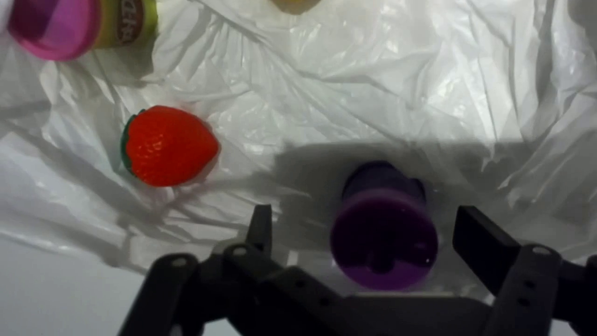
Given 6 cm, is the purple tub at x=384, y=237 nearer the camera than that? Answer yes or no. -> No.
What's the z-distance of the pink-lidded Play-Doh tub at x=58, y=27 from the camera? Tell me briefly. -> It's 14.8 cm away.
Which is more close to camera, point x=73, y=286 or point x=404, y=165? Tell me briefly. -> Pretty sure it's point x=404, y=165.
Please report the distance between the lens and the toy strawberry at x=170, y=147. Tell me briefly. -> I'd say 17.1 cm.
